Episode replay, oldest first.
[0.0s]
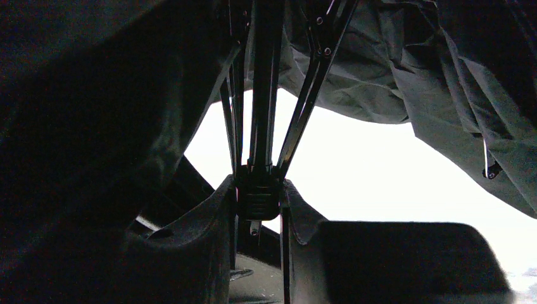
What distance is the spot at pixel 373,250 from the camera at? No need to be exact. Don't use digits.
three centimetres
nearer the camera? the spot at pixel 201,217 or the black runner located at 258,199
the spot at pixel 201,217
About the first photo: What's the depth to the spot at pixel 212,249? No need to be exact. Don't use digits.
seven centimetres
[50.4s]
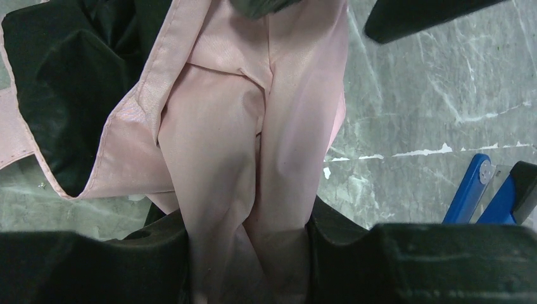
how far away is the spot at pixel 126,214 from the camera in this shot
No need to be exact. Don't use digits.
thirteen centimetres
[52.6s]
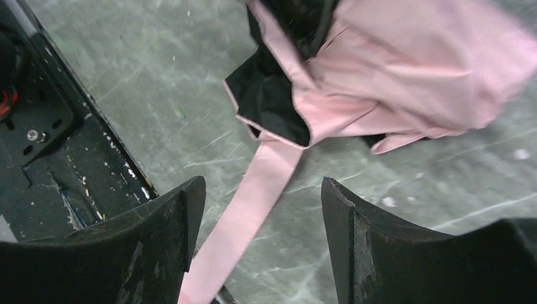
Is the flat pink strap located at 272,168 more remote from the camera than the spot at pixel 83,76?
no
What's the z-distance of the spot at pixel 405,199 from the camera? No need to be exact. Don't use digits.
twenty centimetres
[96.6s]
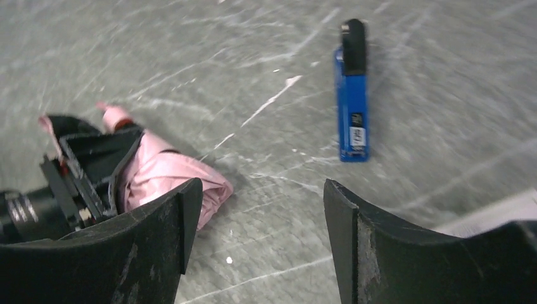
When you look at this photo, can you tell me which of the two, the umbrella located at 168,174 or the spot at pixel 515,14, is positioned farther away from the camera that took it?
the spot at pixel 515,14
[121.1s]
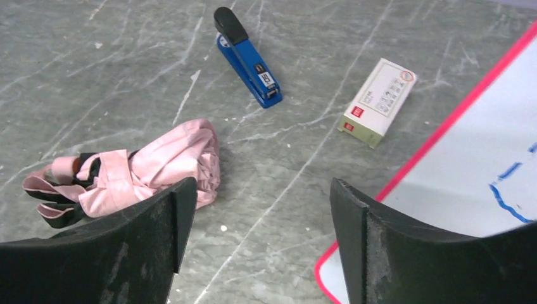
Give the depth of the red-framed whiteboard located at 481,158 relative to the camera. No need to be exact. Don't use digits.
eighteen centimetres
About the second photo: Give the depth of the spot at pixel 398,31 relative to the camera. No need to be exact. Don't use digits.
twelve centimetres
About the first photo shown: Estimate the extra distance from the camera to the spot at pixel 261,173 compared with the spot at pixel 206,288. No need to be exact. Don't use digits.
six centimetres
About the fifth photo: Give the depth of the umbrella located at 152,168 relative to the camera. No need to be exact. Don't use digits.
twenty-eight centimetres
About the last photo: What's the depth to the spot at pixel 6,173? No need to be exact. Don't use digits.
thirty-five centimetres
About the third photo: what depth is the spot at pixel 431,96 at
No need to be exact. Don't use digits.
fifteen centimetres
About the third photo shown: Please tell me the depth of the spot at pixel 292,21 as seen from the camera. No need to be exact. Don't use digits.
seventeen centimetres
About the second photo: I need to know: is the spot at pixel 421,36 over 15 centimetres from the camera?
yes
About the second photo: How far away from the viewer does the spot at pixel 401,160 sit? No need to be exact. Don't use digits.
twenty-five centimetres
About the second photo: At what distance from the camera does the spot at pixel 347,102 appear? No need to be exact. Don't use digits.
twenty centimetres
